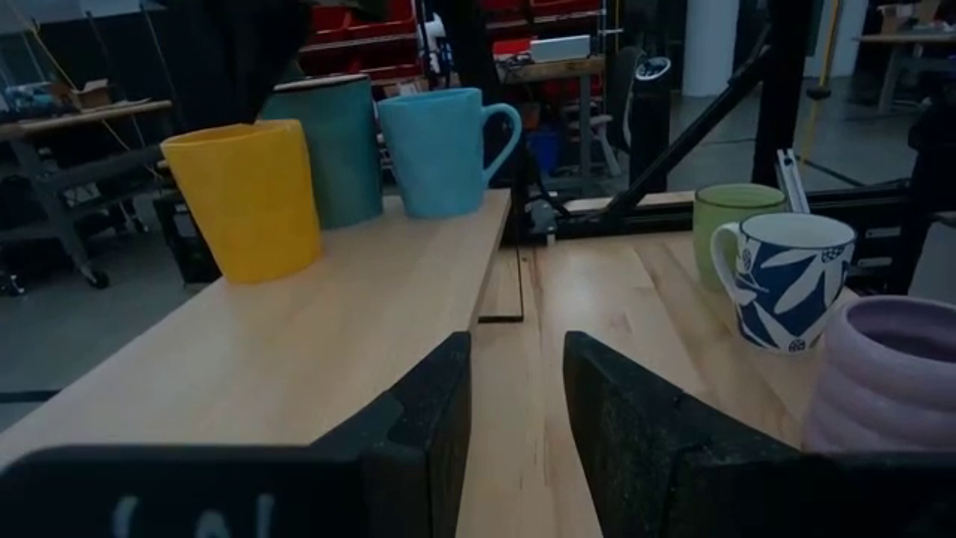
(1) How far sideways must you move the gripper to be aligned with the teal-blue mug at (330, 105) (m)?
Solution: Estimate: 0.127 m left.
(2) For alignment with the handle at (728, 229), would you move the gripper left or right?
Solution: From what I can see, right.
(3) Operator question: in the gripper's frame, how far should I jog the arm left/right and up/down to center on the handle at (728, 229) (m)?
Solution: It's 0.219 m right and 0.059 m down.
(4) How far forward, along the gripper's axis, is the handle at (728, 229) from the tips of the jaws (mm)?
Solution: Around 340 mm to go.
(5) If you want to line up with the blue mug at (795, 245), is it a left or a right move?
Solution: Right, that's it.
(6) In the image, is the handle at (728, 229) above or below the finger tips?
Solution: In the image, the handle at (728, 229) is above the finger tips.
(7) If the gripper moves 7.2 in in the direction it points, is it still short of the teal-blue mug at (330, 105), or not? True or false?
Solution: true
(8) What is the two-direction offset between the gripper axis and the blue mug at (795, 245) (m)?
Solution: You'd move 0.238 m right and 0.054 m down.
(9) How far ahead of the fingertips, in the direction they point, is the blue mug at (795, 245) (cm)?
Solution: 26.9 cm more.
